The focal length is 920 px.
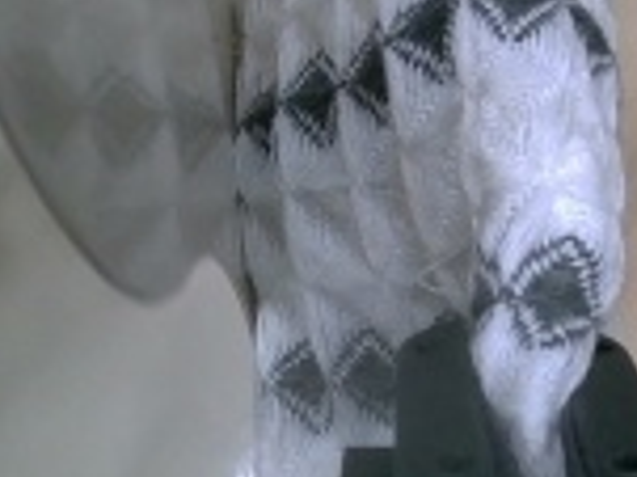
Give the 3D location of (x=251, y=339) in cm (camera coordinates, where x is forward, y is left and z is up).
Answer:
(16.9, 1.2, -1.9)

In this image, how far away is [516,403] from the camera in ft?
0.282

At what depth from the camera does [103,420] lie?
164mm

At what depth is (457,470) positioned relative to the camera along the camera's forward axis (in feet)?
0.254

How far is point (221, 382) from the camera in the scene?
6.51 inches

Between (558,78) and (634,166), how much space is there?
0.095 metres

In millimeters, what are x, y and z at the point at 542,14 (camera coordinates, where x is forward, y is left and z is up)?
(96, -23, 23)

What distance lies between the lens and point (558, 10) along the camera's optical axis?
9.6cm

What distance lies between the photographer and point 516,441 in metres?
0.085

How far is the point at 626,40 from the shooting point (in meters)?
0.197

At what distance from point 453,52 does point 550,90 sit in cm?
1.1

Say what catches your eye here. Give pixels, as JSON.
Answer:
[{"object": "white sock", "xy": [453, 154]}]

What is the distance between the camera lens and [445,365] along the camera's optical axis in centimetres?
9.4
